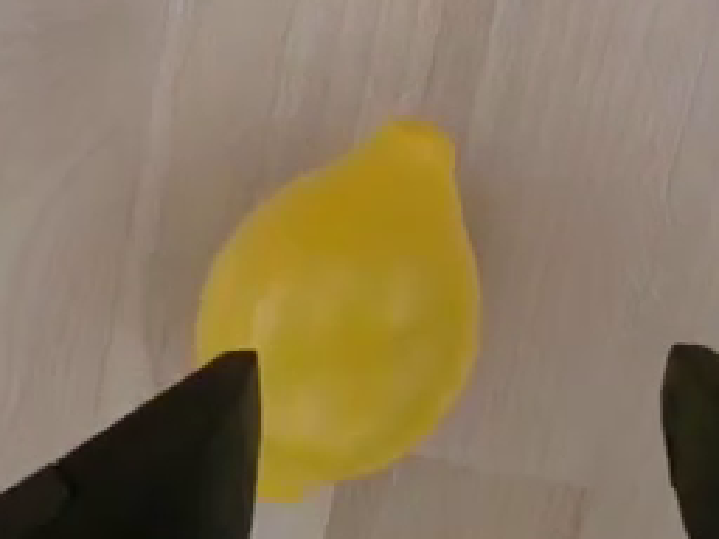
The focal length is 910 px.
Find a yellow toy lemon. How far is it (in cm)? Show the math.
Pixel: (344, 276)
Endpoints: (295, 180), (412, 447)
Size in the image = sqrt((412 - 295)^2 + (447 - 180)^2) = 292 px
Real size ≈ 4.5 cm
Depth = focal length * real size / size in the image = 910 * 4.5 / 292 = 14.0 cm
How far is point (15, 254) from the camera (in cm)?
15.7
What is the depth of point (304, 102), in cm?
15.3
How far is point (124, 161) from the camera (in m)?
0.155
